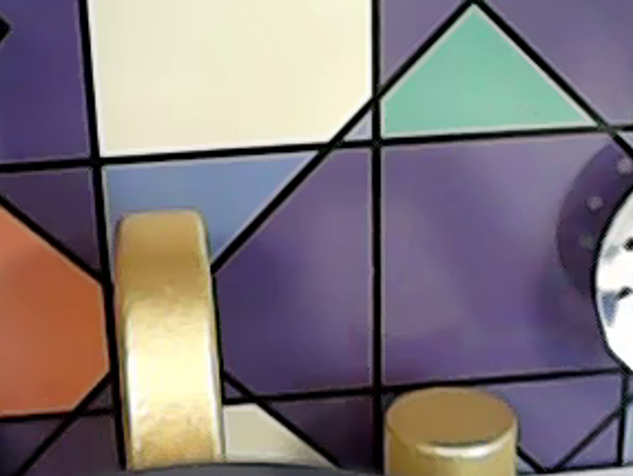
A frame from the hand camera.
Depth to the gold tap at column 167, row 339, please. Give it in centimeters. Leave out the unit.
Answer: 25.4
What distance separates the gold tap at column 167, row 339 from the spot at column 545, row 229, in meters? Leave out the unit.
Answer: 0.105
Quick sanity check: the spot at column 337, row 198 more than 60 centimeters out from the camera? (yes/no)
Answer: no
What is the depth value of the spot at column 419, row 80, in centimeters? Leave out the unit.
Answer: 30.6
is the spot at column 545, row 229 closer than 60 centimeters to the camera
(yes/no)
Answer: yes
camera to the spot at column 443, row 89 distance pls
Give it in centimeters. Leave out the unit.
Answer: 30.7
